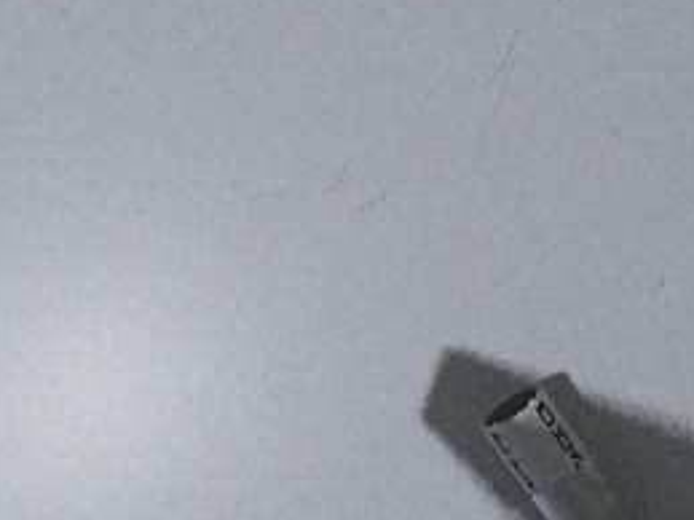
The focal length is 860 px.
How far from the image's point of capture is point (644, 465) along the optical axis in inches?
6.86

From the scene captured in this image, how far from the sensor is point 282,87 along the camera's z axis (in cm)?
17.9

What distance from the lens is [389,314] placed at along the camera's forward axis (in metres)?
0.179

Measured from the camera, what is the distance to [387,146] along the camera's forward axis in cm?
17.7

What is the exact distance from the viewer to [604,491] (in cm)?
16.4

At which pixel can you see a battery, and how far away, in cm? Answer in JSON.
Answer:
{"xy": [582, 499], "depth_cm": 16.2}
